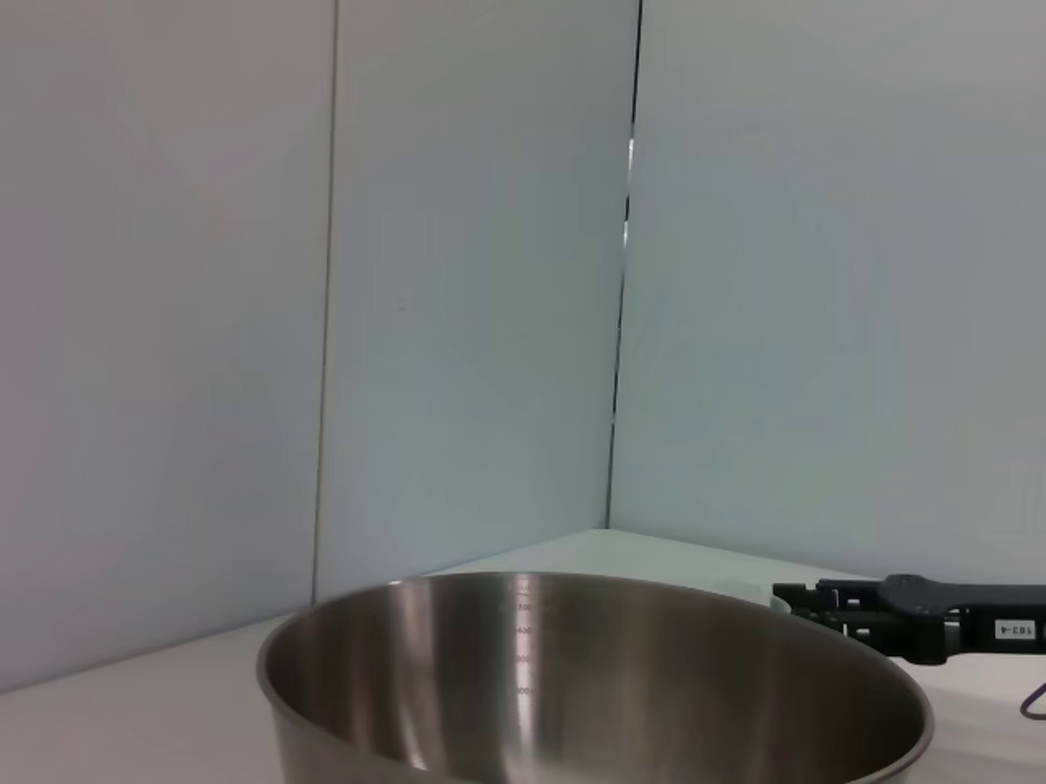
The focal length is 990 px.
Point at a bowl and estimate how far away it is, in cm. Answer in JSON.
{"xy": [587, 685], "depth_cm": 42.6}
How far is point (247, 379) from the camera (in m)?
0.617
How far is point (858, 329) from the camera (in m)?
0.862
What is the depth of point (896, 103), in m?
0.839
